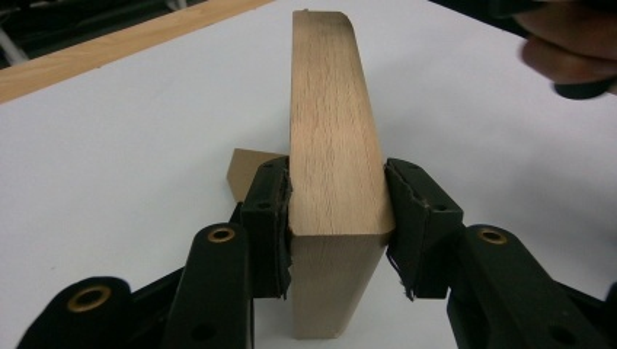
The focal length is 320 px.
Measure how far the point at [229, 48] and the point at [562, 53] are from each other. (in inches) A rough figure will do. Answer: That's roughly 12 in.
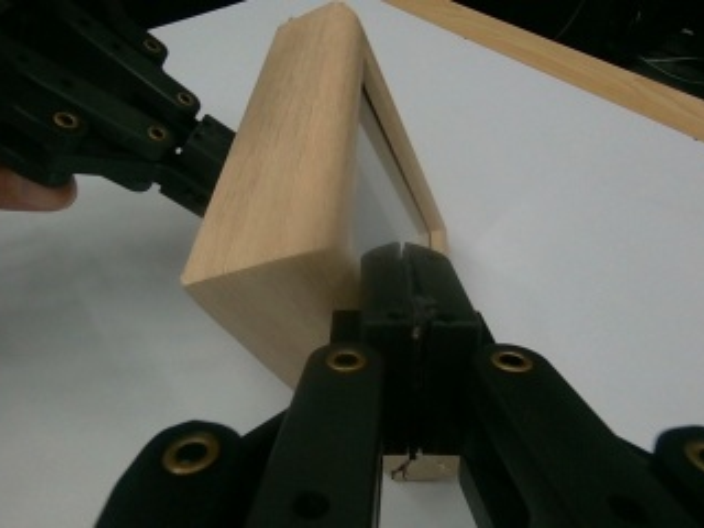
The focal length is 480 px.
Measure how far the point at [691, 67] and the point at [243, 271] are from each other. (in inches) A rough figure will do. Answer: That's roughly 80 in.
